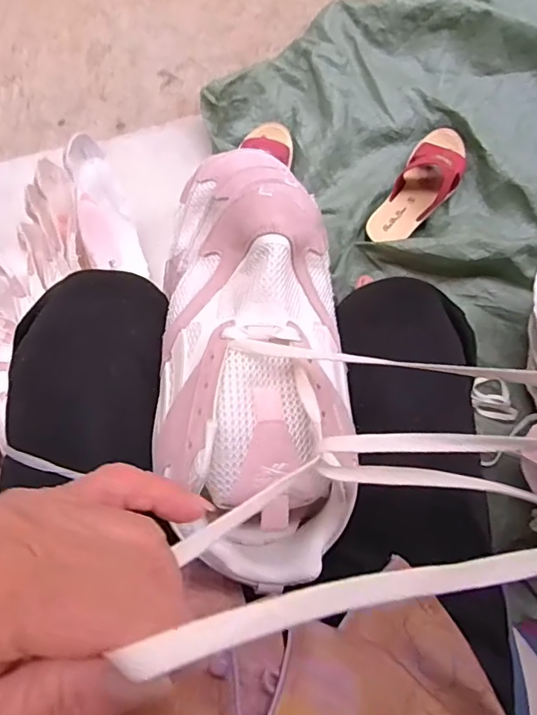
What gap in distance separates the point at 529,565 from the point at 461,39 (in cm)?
92.9

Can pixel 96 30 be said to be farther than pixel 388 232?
Yes

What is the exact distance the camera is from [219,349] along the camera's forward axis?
1.041 ft

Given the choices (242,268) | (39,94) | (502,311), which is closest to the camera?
(242,268)

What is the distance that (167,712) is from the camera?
0.217m

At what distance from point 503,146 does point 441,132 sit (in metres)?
0.118

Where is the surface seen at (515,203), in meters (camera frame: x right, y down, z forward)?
(0.387, -0.242, 0.825)

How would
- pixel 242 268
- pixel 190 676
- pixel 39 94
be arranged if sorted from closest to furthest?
pixel 190 676 < pixel 242 268 < pixel 39 94

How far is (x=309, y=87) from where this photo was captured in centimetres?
85.3

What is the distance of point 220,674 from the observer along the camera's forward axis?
225 mm

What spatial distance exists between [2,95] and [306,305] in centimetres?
79.7

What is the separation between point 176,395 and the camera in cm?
32.9

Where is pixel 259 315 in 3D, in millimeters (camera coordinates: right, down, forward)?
(-5, -26, 327)

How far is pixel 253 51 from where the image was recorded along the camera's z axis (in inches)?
34.96

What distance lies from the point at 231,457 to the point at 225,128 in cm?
66.8

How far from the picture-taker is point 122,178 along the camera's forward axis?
2.688 ft

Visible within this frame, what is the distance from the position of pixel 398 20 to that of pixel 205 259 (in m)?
0.732

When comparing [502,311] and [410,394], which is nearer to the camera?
[410,394]

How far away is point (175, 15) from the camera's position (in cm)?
89.8

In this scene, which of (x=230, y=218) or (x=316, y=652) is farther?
(x=230, y=218)

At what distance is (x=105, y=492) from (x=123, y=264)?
0.605 m

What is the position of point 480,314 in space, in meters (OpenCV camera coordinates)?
(0.330, -0.067, 0.822)

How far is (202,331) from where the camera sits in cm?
33.4
